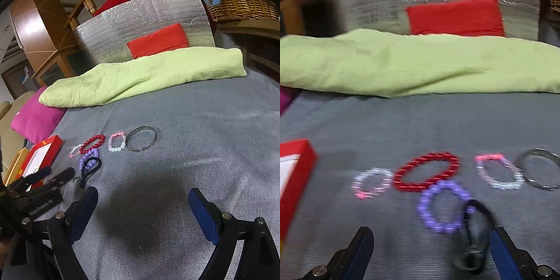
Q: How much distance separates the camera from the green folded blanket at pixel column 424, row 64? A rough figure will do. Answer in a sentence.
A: The depth of the green folded blanket at pixel column 424, row 64 is 398 mm.
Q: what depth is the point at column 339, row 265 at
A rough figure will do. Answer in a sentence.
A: Along the camera's viewing axis, the point at column 339, row 265 is 72 mm out.
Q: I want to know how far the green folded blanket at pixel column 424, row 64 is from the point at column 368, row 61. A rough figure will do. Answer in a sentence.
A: The green folded blanket at pixel column 424, row 64 and the point at column 368, row 61 are 111 mm apart.
